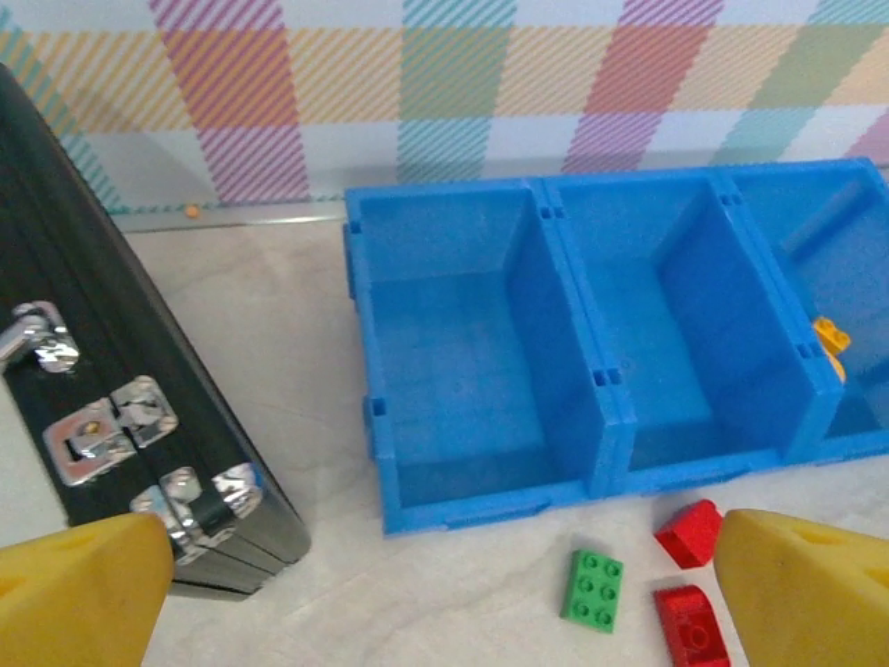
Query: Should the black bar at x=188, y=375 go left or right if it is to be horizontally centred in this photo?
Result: right
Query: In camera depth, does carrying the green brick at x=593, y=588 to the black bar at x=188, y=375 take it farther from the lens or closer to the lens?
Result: closer
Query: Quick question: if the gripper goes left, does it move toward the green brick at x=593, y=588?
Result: no
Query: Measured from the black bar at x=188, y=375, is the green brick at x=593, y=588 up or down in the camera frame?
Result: down
